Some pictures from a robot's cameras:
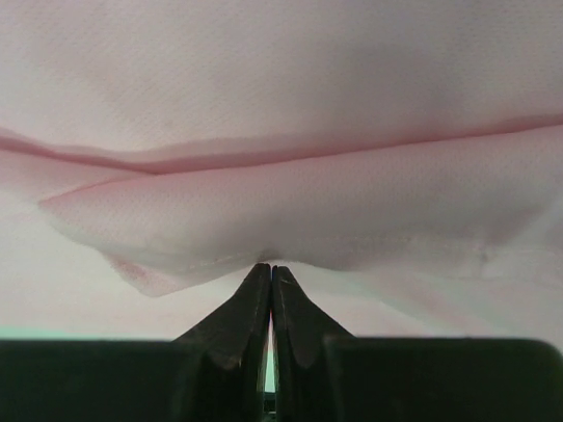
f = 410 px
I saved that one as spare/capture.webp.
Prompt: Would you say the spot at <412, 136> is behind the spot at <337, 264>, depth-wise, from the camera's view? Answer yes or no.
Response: No.

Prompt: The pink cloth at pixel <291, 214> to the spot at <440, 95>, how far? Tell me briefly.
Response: Close to 5.3 cm.

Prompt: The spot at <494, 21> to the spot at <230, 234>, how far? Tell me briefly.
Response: About 9.0 cm, straight-line.

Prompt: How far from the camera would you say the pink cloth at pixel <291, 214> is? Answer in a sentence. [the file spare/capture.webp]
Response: That's 12.6 cm.

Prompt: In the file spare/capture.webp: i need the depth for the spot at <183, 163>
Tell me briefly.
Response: 12.4 cm or so.

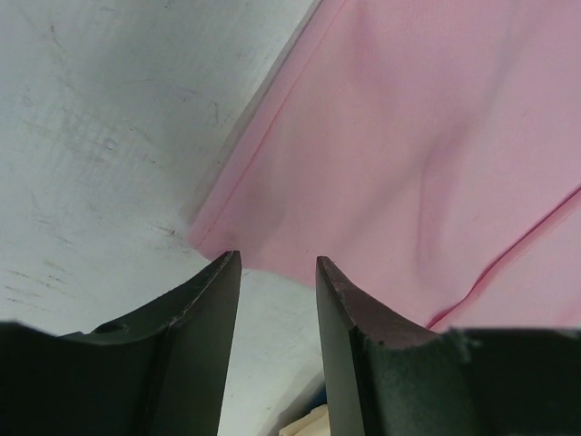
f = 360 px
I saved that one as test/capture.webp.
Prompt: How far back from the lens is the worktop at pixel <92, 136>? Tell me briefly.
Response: About 13.7 cm.

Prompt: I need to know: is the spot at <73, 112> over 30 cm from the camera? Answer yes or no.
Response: No.

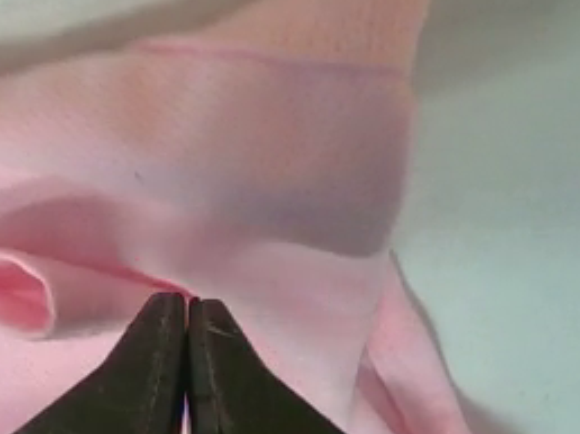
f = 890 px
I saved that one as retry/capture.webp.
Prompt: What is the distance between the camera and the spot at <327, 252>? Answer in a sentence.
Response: It's roughly 17.3 cm from the lens.

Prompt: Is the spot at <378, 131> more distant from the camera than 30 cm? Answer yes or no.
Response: No.

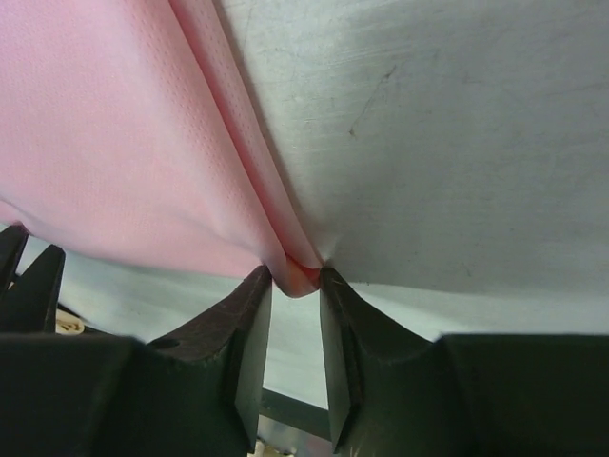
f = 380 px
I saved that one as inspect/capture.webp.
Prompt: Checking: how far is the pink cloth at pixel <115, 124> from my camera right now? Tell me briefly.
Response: Roughly 12.2 cm.

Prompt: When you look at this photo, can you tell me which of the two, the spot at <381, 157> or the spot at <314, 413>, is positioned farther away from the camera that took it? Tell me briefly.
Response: Farther: the spot at <314, 413>

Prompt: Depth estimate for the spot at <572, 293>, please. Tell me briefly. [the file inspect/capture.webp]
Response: 10.5 cm or so.

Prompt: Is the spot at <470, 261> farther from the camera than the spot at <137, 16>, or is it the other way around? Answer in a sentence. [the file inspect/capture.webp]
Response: I'd go with the spot at <470, 261>.

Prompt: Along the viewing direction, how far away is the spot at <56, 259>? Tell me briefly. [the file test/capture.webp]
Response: Close to 16.1 cm.

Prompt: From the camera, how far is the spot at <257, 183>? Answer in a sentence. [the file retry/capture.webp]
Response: I'd estimate 15.8 cm.

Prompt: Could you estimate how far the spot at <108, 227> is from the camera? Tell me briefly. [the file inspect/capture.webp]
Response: 19.3 cm, roughly.

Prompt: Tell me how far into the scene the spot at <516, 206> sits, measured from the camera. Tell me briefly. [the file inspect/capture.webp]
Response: 9.0 cm, roughly.

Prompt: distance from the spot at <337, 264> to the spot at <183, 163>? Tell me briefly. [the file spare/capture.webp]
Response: Straight line: 6.4 cm.

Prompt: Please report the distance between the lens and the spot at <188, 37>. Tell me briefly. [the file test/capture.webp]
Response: Close to 12.7 cm.

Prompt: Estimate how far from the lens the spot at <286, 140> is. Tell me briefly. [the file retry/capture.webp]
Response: Estimated at 15.2 cm.

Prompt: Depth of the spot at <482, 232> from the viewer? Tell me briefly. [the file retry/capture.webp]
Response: Approximately 18.0 cm.

